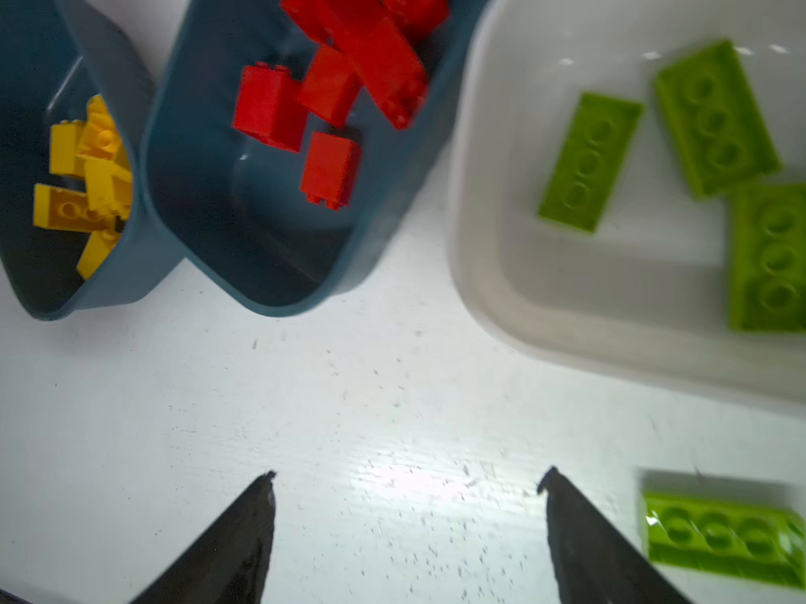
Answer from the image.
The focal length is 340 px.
The white container seen at (x=612, y=301) is the destination. Which way should the yellow oblong lego seen at (x=60, y=209) be pushed: left or right?
Right.
Looking at the picture, would you say the yellow oblong lego seen at (x=60, y=209) is left or right of the lime green oblong lego seen at (x=781, y=225)?
Left.
Relative to where the white container seen at (x=612, y=301) is in the frame, is the yellow oblong lego seen at (x=60, y=209) up or down?
Up.
The yellow oblong lego seen at (x=60, y=209) doesn't move, so does the lime green oblong lego seen at (x=781, y=225) have to travel farther from the camera or closer to the camera to get to it?
Farther.
Down or up in the image: which way moves the gripper toward the lime green oblong lego seen at (x=781, y=225)?
Up.
